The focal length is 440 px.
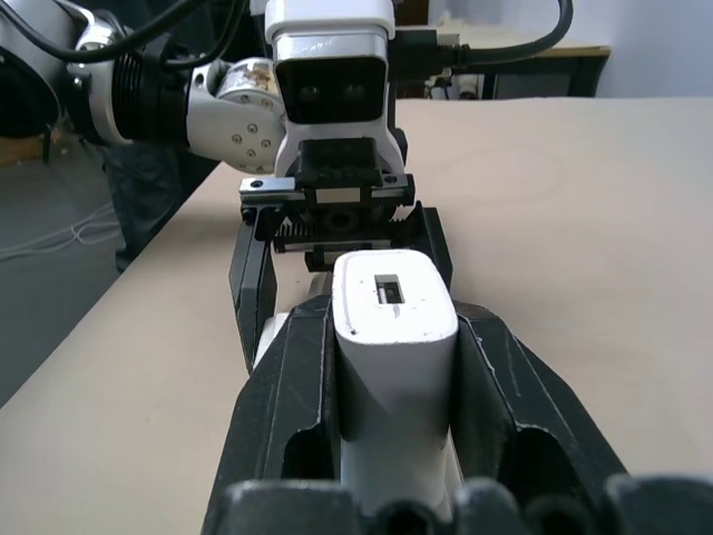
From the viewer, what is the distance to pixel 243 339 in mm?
153

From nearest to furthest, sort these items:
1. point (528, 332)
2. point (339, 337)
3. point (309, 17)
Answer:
1. point (339, 337)
2. point (309, 17)
3. point (528, 332)

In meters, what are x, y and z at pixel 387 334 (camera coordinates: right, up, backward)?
(0.006, -0.011, -0.074)

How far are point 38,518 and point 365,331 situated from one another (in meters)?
0.137

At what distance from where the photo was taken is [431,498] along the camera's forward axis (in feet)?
0.289

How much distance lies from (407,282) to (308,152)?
11.2 cm

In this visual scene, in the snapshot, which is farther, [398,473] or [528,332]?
[528,332]

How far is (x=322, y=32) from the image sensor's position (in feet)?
0.490

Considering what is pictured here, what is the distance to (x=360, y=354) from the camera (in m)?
0.073

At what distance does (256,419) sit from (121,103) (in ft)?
0.805

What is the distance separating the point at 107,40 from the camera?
0.240 metres

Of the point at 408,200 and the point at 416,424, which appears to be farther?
the point at 408,200

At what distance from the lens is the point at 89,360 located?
203 mm

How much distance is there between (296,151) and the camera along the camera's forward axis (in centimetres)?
19.3

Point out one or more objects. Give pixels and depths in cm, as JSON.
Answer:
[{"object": "white charger", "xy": [392, 334], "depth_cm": 7.4}]

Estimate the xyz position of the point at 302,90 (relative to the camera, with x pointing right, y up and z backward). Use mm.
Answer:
(-18, 65, -161)

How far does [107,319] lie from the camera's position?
23.0 centimetres

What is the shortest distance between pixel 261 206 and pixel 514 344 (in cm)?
13.6
